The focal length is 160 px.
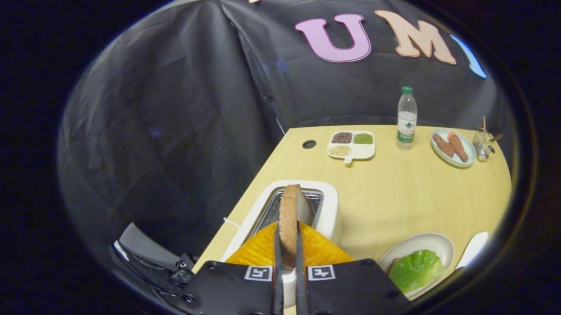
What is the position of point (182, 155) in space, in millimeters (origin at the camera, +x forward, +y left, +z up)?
(528, 386, 13)

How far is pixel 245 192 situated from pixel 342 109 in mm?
629

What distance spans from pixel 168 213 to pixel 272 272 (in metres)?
0.642

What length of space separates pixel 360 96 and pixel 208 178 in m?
0.825

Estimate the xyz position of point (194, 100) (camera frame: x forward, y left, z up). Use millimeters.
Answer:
(521, 346, 265)

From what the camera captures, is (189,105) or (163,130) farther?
(189,105)

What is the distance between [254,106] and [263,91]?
125mm

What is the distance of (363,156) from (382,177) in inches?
4.08

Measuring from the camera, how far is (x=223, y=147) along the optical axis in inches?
26.65

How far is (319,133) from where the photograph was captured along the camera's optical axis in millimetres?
663

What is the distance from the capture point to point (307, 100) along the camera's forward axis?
0.751 m

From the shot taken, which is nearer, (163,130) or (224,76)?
(163,130)

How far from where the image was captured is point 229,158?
2.318 ft

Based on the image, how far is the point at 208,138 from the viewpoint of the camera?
2.008 ft

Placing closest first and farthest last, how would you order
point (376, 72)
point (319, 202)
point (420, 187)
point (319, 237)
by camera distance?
point (319, 237), point (319, 202), point (420, 187), point (376, 72)

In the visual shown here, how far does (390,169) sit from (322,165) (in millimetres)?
215

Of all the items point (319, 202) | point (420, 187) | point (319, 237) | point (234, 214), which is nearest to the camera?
point (319, 237)

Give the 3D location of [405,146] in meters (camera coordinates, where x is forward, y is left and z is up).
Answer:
(0.400, -0.414, 0.048)

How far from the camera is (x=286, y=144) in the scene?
2.147 ft

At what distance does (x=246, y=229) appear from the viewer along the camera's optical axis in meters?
0.178

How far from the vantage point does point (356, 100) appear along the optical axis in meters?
0.652

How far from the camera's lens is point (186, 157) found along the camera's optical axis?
1.787ft

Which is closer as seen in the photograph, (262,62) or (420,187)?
(420,187)
